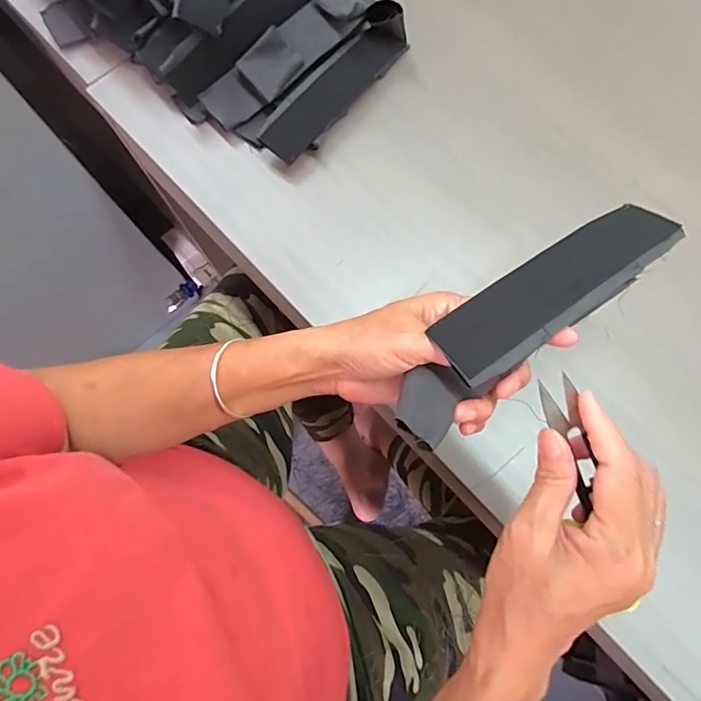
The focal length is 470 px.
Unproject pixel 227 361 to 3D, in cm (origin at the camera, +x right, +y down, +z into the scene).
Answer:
(-8.3, 0.8, 31.8)

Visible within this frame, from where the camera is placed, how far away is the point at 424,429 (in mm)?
261

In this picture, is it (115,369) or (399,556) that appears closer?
(115,369)

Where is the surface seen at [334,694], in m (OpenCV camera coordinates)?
(-0.012, 0.263, 0.361)

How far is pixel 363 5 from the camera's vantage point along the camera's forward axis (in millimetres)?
462

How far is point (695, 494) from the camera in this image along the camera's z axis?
389 mm

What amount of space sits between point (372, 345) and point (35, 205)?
2.210 ft

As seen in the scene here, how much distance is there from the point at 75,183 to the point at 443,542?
0.722 metres

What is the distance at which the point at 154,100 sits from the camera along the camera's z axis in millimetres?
490

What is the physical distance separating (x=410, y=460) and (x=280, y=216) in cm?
43.5

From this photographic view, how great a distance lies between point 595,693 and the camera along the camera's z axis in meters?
0.885

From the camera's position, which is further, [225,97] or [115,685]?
[225,97]

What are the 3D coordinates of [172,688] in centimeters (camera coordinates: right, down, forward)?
(-8.2, 15.6, 21.8)

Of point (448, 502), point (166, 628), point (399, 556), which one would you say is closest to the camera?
point (166, 628)

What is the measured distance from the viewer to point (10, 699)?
0.575 ft

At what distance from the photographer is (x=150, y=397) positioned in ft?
1.036

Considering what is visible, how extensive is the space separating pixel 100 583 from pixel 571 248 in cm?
31.5

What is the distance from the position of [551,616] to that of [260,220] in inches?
15.82

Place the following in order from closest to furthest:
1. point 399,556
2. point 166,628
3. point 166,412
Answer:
point 166,628 < point 166,412 < point 399,556

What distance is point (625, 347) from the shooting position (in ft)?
1.439

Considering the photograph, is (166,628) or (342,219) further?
(342,219)

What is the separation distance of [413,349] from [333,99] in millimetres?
323

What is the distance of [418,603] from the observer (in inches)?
17.86
